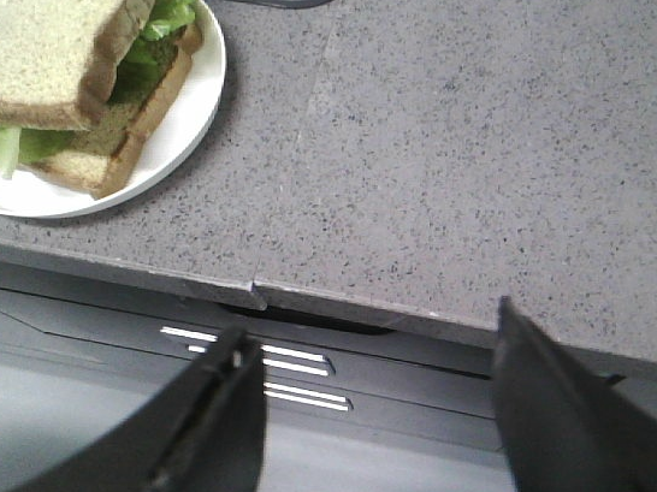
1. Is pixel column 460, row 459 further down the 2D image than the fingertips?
yes
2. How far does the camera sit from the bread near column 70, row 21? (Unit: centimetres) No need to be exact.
31 centimetres
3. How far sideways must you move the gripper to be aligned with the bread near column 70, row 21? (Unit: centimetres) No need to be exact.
left: 16 centimetres
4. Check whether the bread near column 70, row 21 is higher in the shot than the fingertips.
yes
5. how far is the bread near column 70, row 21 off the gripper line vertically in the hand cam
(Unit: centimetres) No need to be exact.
up: 5 centimetres
